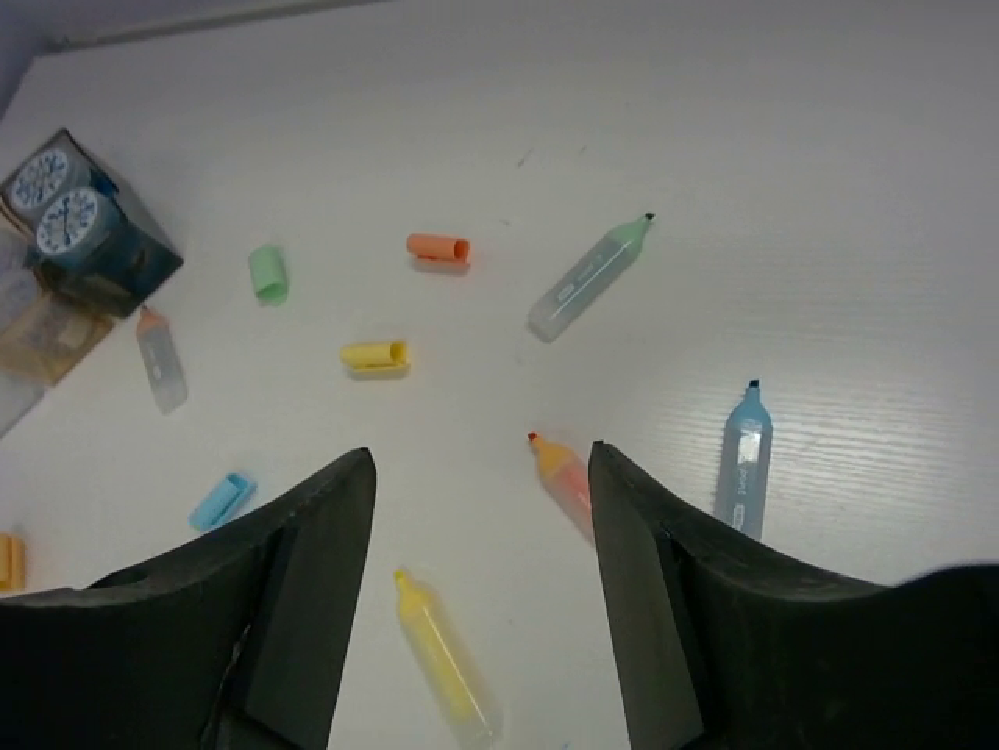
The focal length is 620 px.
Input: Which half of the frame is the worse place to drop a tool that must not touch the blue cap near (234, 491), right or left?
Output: left
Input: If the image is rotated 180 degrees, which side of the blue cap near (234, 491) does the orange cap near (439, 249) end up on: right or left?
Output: left
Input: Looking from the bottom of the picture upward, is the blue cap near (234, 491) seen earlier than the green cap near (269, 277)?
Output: yes
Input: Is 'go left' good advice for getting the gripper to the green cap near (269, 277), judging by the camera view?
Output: yes
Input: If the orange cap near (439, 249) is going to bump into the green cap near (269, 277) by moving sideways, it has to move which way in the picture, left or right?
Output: left
